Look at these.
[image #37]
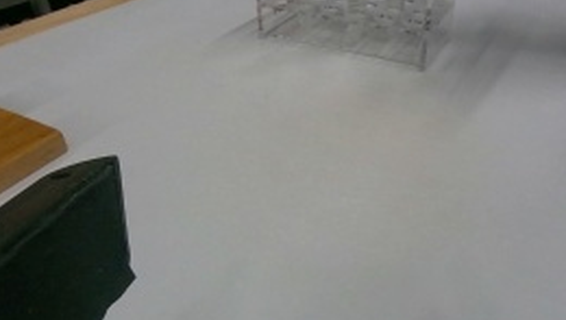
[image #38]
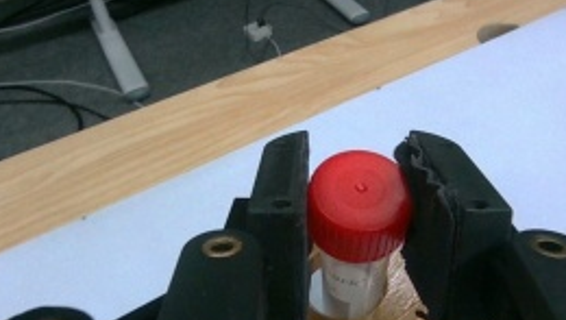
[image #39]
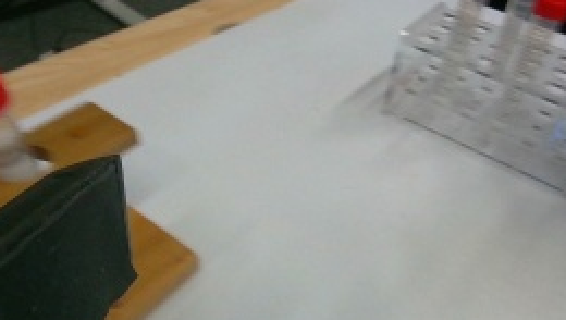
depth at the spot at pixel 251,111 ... 15 inches
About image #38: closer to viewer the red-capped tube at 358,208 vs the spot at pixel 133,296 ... The red-capped tube at 358,208
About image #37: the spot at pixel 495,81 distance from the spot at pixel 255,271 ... 10 inches
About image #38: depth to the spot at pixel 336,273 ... 4 inches
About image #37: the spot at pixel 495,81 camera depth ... 14 inches
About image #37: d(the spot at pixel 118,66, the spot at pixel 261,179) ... 8 inches
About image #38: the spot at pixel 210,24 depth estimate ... 62 inches
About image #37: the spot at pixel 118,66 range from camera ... 16 inches
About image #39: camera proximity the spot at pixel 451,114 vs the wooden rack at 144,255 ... The wooden rack at 144,255
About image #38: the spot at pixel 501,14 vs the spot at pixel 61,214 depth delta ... 5 inches
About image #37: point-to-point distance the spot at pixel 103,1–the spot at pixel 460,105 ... 18 inches
